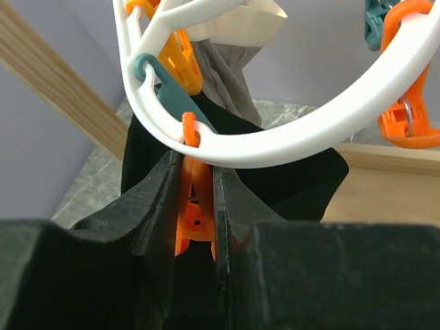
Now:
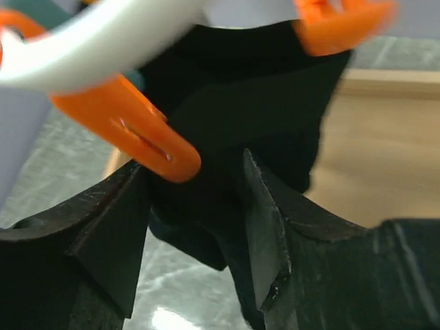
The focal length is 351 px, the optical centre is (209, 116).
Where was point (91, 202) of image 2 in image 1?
on the gripper
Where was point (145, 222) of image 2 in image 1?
on the gripper
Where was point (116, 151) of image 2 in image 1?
hidden
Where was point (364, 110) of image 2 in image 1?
[389, 184]
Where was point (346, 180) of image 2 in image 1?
hidden
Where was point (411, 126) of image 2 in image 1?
[434, 202]
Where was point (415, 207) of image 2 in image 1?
out of view
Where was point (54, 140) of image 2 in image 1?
[85, 194]
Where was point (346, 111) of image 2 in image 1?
[372, 184]
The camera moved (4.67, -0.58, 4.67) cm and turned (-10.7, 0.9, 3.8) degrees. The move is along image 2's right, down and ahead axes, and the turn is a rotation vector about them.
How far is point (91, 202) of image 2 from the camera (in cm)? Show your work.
Same point in image 1: it moves with the camera, so can't triangulate
Depth ≈ 9.2 cm
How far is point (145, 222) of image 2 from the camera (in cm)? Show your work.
Same point in image 1: it moves with the camera, so can't triangulate
Depth ≈ 13.0 cm
